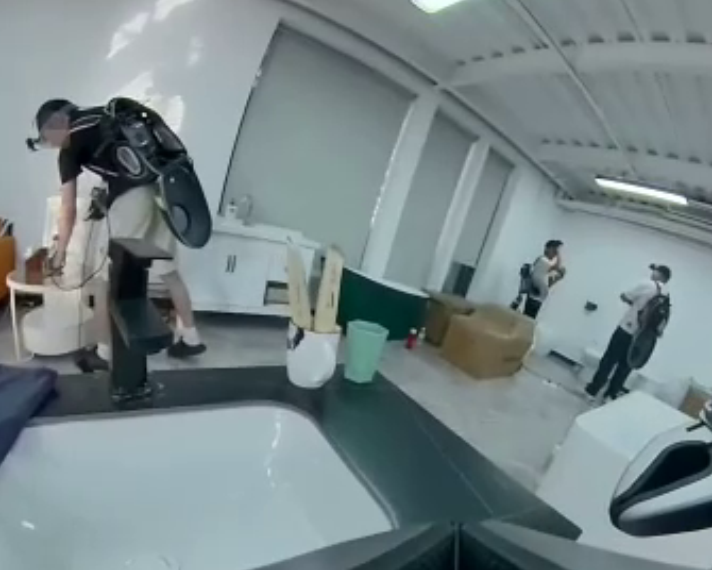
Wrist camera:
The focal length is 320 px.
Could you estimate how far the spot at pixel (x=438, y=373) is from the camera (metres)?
2.70 m

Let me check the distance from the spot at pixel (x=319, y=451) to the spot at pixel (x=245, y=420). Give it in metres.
0.11 m

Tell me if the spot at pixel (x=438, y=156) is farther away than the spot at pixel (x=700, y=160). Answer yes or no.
yes

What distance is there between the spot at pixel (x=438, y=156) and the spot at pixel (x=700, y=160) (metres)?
2.83 m

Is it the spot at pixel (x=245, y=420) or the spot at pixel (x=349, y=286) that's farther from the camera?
the spot at pixel (x=349, y=286)

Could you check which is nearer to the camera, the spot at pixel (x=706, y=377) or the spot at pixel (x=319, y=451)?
the spot at pixel (x=319, y=451)

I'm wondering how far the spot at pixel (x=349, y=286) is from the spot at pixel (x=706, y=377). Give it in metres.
4.01 m

